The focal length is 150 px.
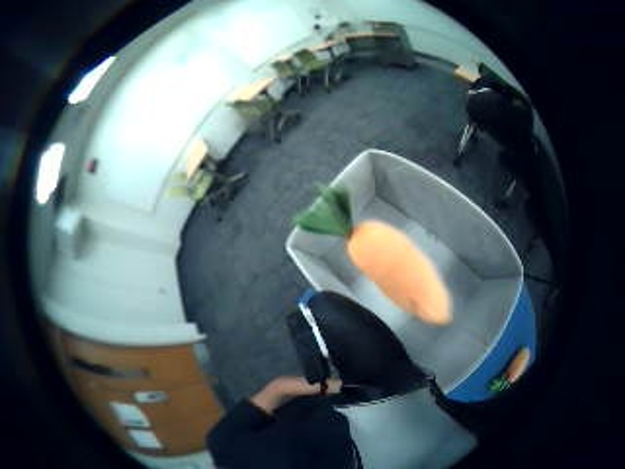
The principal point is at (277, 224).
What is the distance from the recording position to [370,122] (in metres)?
1.274

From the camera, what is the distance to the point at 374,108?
51.46 inches

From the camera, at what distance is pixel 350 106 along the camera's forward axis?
4.805 ft

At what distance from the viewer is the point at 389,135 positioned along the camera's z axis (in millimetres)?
1125

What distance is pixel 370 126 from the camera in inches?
49.46

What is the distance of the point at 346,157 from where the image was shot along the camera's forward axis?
1265 millimetres

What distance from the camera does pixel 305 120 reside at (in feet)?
5.541

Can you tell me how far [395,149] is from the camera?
1064 mm

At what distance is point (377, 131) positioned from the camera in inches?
47.06
